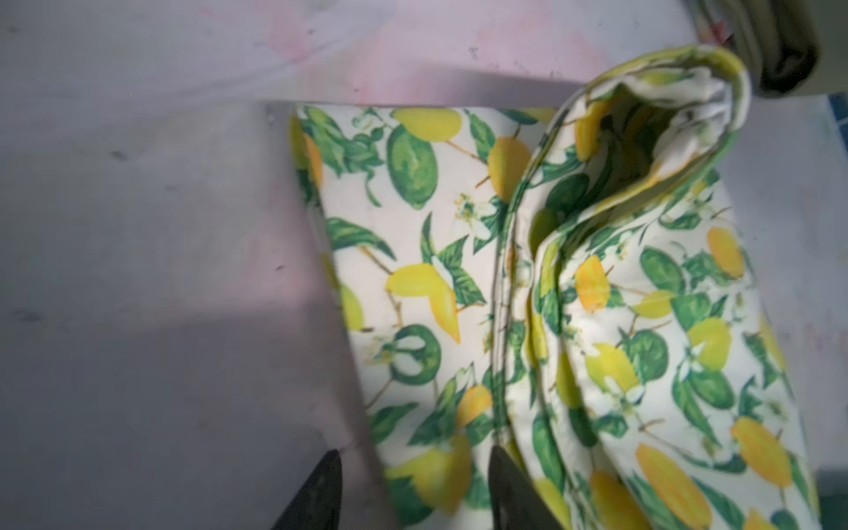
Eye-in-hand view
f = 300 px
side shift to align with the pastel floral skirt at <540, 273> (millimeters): 53 to the right
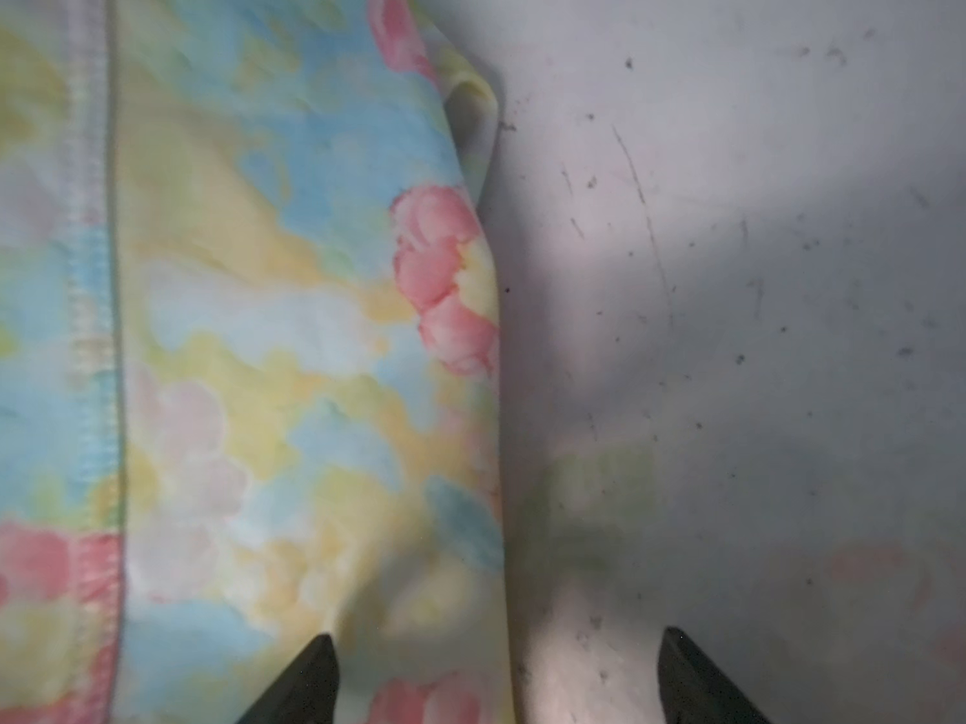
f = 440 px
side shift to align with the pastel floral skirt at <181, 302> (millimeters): 59 to the left
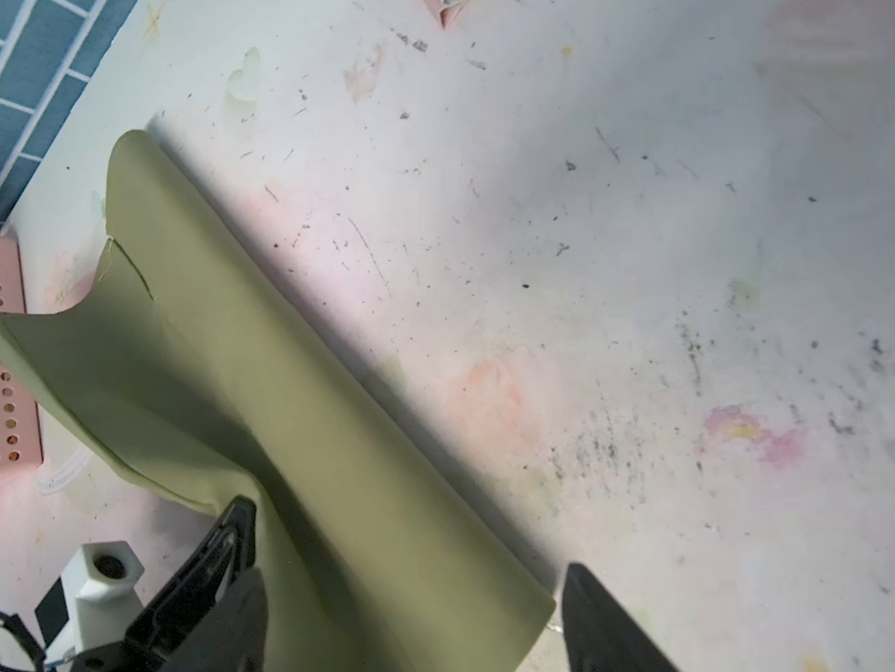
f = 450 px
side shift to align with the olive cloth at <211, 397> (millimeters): 123 to the left
